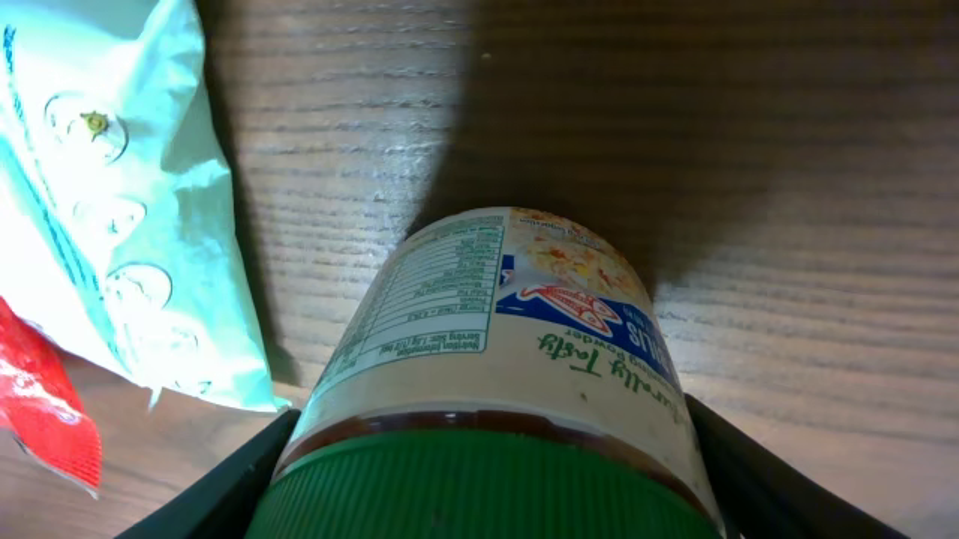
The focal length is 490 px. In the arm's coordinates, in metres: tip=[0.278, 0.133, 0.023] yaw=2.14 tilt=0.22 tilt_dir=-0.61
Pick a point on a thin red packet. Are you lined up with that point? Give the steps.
Thin red packet: at (48, 421)
Where the gripper would land: (503, 333)
Error right in the picture ≈ -0.134 m
Error up in the picture ≈ -0.035 m
Picture right, in the arm's axes = (cos(yaw), sin(yaw)) = (cos(2.14), sin(2.14)) = (-0.539, 0.842)
Picture up, in the arm's axes = (-sin(yaw), cos(yaw)) = (-0.842, -0.539)
Move = error right × picture right + error up × picture up = -0.134 × (-0.539, 0.842) + (-0.035) × (-0.842, -0.539) = (0.102, -0.094) m
Goal = tip + move = (0.278, 0.133) + (0.102, -0.094) = (0.380, 0.039) m
Distance to move = √(0.102² + (-0.094)²) = 0.139 m
Lined up (within 0.02 m)? 0.139 ≥ 0.02, so no
